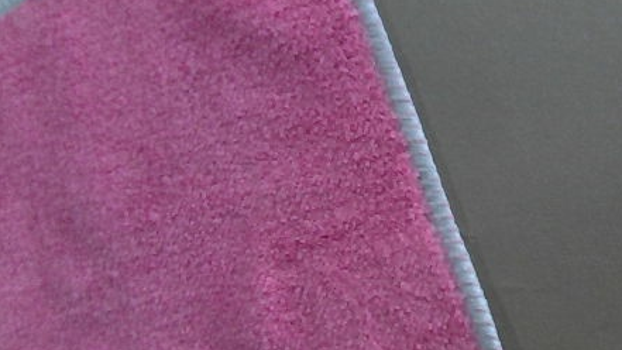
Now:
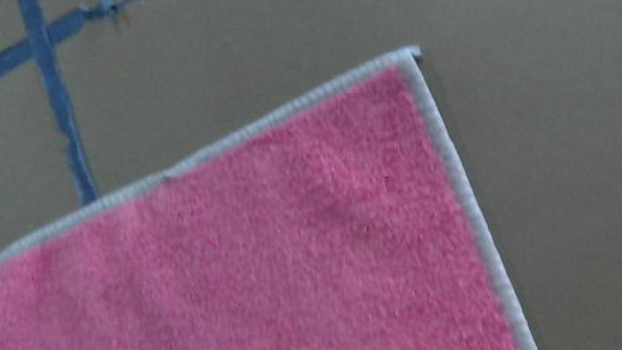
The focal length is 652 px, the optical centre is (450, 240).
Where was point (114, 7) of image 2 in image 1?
out of view
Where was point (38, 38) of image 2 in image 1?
out of view
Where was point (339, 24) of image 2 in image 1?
out of view
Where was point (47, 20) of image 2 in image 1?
out of view
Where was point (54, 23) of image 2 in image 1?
out of view
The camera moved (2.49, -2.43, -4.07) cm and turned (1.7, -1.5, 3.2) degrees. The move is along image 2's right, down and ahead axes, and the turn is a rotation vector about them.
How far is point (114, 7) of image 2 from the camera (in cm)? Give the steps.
Match in image 1: out of view, so can't triangulate
Estimated depth ≈ 27.1 cm
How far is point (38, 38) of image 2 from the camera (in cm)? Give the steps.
Match in image 1: out of view, so can't triangulate
Estimated depth ≈ 27.9 cm
